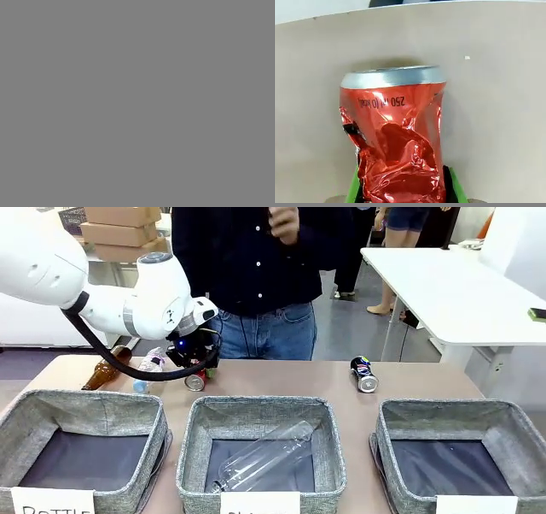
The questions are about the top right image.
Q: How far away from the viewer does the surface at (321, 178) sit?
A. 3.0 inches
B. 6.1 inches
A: B
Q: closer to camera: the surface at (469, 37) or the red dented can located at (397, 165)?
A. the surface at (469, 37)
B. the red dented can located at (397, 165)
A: B
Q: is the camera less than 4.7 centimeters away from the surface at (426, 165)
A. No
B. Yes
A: A
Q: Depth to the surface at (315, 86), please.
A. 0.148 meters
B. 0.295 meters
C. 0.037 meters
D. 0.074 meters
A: A
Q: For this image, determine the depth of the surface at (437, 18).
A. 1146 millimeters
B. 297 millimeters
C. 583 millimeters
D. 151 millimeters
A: D
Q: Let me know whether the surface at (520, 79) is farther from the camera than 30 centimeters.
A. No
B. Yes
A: A
